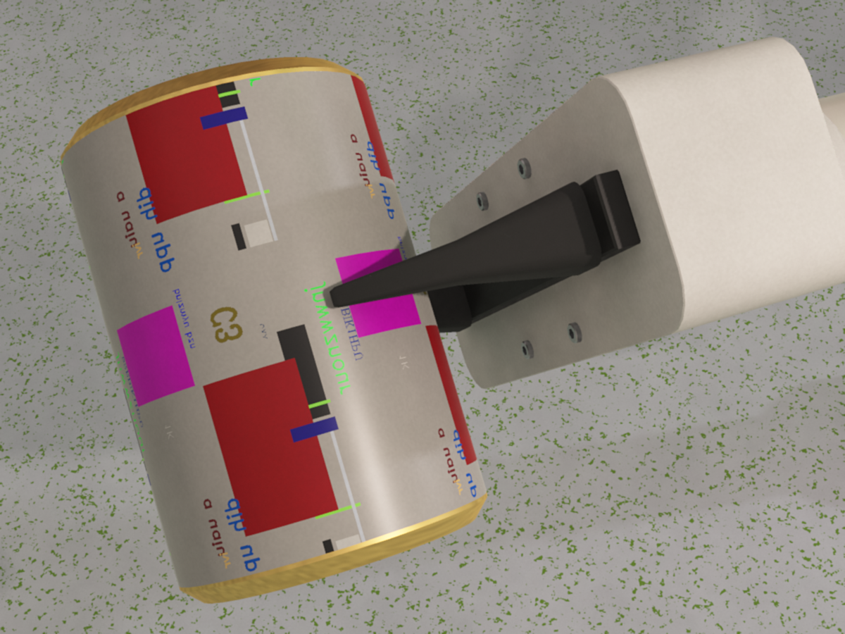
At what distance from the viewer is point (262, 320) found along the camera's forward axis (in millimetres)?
264

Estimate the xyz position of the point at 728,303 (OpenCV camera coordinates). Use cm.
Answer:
(6.1, -0.3, 25.4)

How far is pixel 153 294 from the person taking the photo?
0.270 metres

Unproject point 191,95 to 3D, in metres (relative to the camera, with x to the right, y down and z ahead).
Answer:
(-0.048, -0.046, 0.268)

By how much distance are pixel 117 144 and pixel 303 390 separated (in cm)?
6.6

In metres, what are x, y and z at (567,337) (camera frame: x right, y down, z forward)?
(0.035, 0.005, 0.308)

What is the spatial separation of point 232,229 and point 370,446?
2.11 inches

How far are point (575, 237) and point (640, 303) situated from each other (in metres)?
0.020

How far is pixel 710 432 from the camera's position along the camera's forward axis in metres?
0.613

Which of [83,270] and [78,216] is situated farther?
[83,270]

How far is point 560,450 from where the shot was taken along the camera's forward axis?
2.002 ft

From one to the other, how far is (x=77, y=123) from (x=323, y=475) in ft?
1.965

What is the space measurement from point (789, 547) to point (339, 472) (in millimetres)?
360

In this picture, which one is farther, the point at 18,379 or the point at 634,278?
the point at 18,379

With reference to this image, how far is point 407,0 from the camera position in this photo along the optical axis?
2.889ft

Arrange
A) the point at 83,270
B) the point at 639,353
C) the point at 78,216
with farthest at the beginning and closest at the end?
the point at 83,270 → the point at 639,353 → the point at 78,216

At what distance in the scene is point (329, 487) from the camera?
262mm

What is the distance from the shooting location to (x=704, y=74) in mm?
256

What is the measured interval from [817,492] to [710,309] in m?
0.365

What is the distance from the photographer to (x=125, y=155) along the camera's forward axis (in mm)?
271

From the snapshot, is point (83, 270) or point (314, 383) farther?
point (83, 270)

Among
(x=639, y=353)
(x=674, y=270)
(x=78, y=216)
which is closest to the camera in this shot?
(x=674, y=270)

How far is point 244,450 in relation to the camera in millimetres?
264
